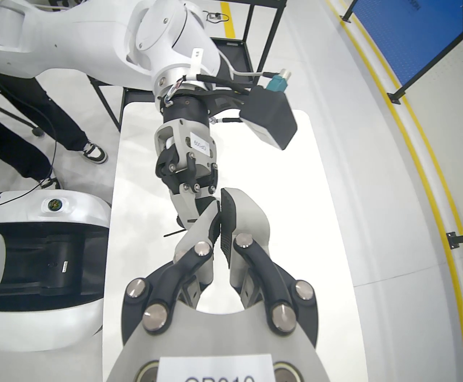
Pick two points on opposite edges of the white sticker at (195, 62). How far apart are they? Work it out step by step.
Actual span ≈ 2.7 cm
Edge pixels: (194, 74), (198, 48)
Span in the image = √((198 - 194)² + (74 - 48)²) = 26 px
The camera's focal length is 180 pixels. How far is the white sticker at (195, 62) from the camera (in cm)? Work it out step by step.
Distance from the camera = focal length · actual span / span in the image = 180 · 2.7 / 26 = 18.7 cm
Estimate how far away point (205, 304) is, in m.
0.368
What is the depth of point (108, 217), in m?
0.566
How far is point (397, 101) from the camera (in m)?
1.441
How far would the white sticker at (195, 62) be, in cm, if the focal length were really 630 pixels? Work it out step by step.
Distance from the camera = focal length · actual span / span in the image = 630 · 2.7 / 26 = 65.4 cm
